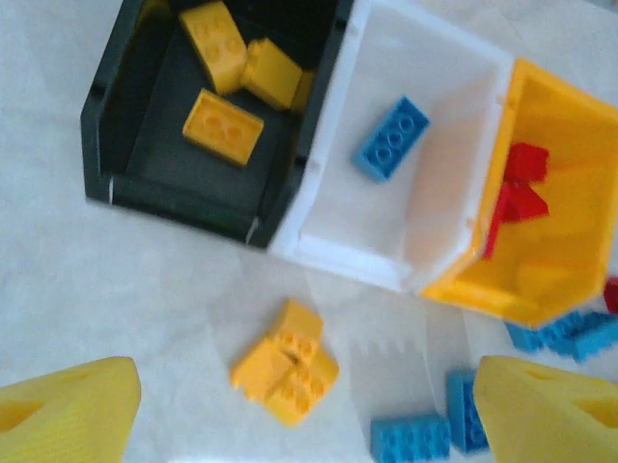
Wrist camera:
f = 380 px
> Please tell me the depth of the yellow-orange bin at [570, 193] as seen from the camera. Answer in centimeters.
In camera coordinates, the yellow-orange bin at [570, 193] has a depth of 31.7 centimeters.
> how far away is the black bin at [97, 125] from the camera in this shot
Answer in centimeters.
The distance from the camera to the black bin at [97, 125] is 19.7 centimeters.
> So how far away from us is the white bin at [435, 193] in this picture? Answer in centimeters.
Seen from the camera, the white bin at [435, 193] lies at a depth of 28.9 centimeters.
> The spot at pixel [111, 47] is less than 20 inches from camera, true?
Yes
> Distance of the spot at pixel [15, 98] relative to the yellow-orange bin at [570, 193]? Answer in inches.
The vector from the yellow-orange bin at [570, 193] to the spot at pixel [15, 98] has a length of 16.9 inches.
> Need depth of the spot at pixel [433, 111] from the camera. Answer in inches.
Along the camera's viewing axis, the spot at pixel [433, 111] is 12.8 inches out.
